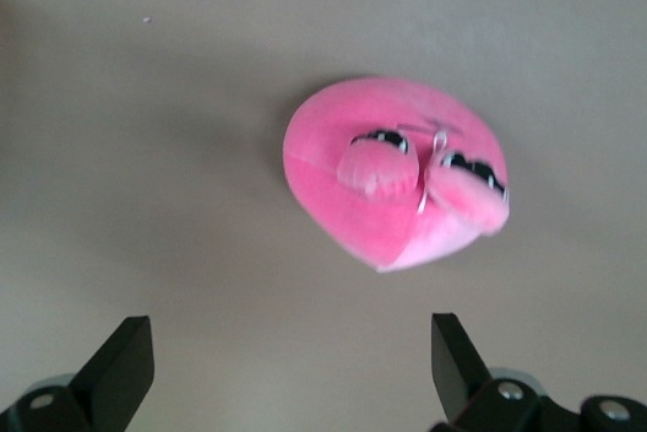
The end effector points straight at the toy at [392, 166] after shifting five centimetres to the right and four centimetres up.
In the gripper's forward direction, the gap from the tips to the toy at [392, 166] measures twelve centimetres.
